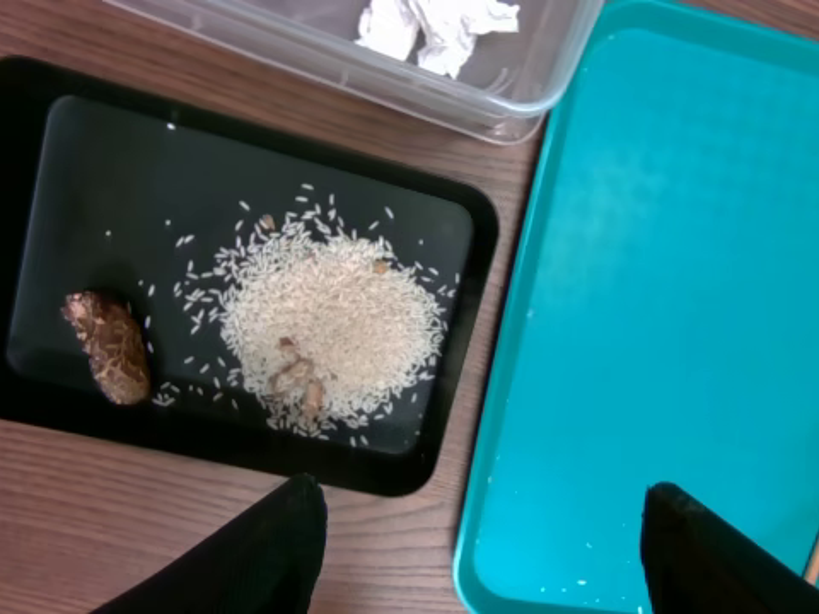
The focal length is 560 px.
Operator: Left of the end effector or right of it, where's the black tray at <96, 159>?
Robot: In the photo, the black tray at <96, 159> is found to the left of the gripper.
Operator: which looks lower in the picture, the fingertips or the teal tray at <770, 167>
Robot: The fingertips are lower in the picture.
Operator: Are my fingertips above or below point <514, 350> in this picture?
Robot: The fingertips appear below point <514, 350> in the picture.
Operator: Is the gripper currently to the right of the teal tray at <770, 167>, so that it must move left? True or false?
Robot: False.
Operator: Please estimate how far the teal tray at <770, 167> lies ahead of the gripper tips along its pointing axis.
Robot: Along the gripper's pointing direction, the teal tray at <770, 167> lies ahead of the fingertips by 29.5cm.
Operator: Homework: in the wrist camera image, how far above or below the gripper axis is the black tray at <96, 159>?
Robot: In tool coordinates, the vertical delta from the gripper's pointing axis to the black tray at <96, 159> is 1.1cm up.
